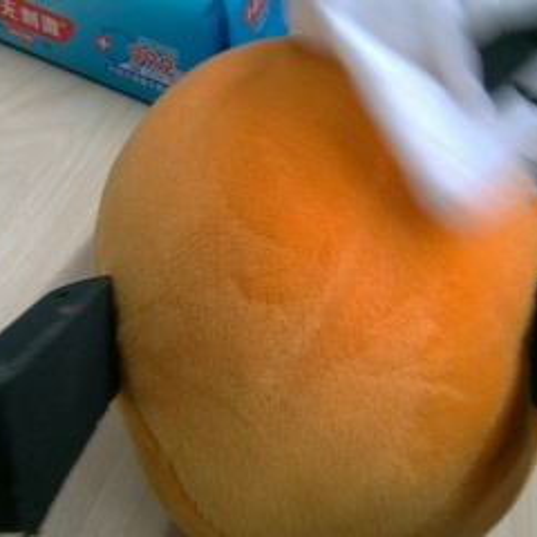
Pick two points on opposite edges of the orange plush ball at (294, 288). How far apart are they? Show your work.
Physical span ~ 7.8 cm
Opposite edges: (115, 288), (533, 288)
Span in pixels = 533 - 115 = 418 px
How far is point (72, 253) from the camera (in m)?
0.176
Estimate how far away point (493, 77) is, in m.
0.105
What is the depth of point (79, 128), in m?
0.217
